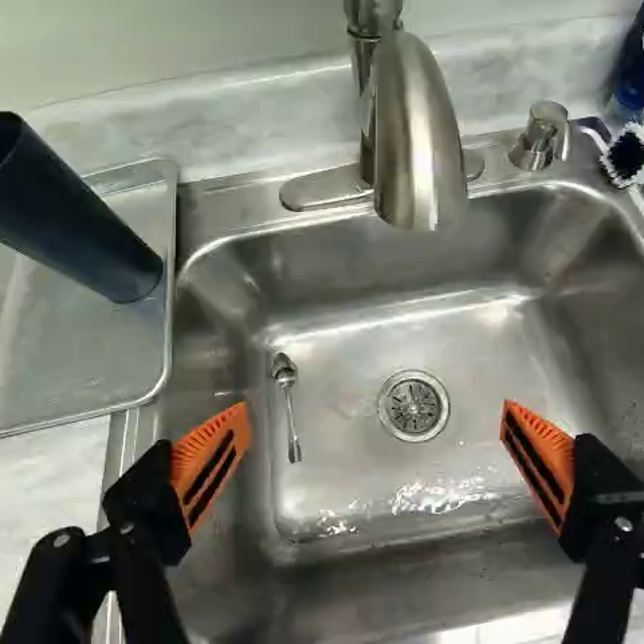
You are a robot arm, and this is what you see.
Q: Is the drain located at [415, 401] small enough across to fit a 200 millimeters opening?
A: Yes
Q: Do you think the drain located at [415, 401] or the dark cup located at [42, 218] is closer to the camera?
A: The dark cup
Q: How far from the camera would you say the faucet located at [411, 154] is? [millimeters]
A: 158 millimeters
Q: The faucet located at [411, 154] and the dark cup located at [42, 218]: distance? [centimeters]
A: 28.7 centimeters
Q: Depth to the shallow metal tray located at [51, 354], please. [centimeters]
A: 33.6 centimeters
